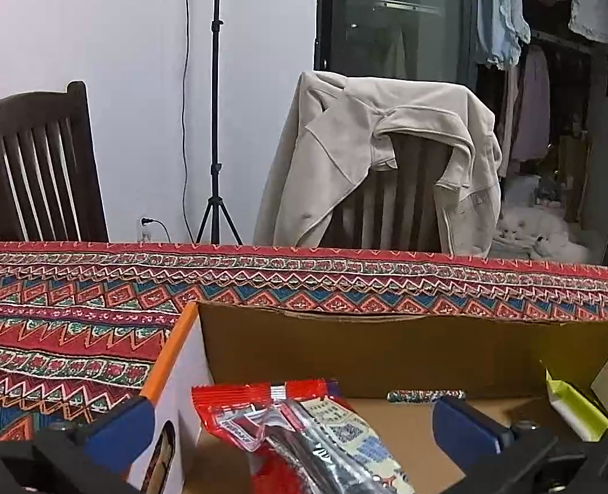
Answer this for the image: pixel <108, 295> closer to the camera than pixel <205, 174>? Return a boolean. Answer: true
How far apart, point to point, are pixel <205, 174> and pixel <381, 24>? Reply in plain English. Answer: About 39.2 in.
If I'm looking through this camera, how far away is pixel <381, 24>? Reply in plain English. Answer: About 67.7 in.
